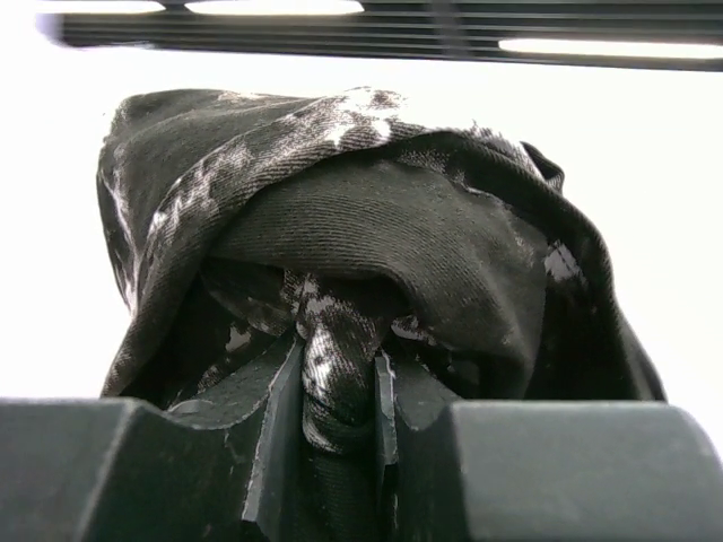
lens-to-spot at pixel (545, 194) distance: 13.7 centimeters
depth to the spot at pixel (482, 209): 13.4 centimeters
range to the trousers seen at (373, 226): 11.7 centimeters
